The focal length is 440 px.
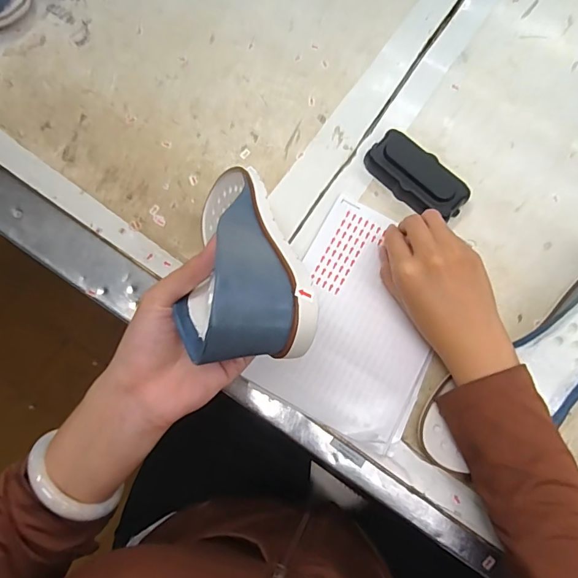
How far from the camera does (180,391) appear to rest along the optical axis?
0.287 metres

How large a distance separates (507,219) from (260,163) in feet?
0.872

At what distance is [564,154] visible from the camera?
0.463 meters

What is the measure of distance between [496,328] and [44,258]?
1.497 ft

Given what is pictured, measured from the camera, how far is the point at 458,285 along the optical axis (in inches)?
13.99

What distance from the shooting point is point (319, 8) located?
50.6 centimetres

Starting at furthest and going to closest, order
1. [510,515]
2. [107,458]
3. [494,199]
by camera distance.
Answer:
[494,199]
[510,515]
[107,458]

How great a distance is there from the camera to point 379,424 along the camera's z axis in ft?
1.307

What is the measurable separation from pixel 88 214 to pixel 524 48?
0.517m

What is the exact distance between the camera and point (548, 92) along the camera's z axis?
1.567 feet

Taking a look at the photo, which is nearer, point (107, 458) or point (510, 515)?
point (107, 458)

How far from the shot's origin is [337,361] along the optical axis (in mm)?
413

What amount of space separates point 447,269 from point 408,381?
117mm

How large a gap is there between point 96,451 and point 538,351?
373mm

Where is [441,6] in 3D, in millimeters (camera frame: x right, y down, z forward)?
(176, -326, 504)

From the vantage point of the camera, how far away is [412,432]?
1.324ft

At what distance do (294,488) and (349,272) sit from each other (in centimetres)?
34.7

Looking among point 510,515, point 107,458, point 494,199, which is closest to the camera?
point 107,458

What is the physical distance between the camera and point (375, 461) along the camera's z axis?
0.398 m

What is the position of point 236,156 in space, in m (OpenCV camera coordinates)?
(-0.057, -0.143, 0.471)

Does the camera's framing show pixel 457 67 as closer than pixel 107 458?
No

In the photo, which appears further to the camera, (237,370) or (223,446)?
(223,446)

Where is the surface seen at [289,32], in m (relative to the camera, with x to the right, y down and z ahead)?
(0.001, -0.294, 0.499)
